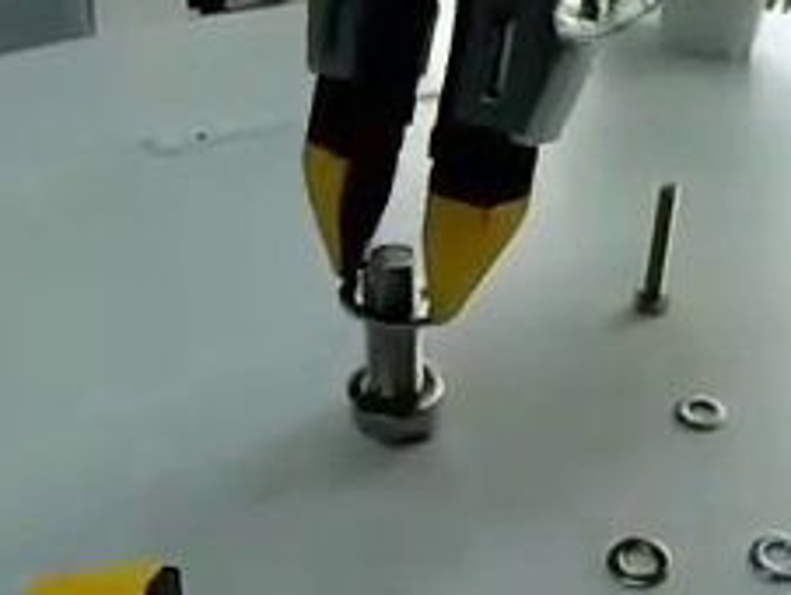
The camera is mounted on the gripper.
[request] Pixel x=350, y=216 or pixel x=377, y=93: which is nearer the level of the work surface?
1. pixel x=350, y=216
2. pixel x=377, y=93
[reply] 1.
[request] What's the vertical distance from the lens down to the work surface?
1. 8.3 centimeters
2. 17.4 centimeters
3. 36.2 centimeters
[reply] 2.
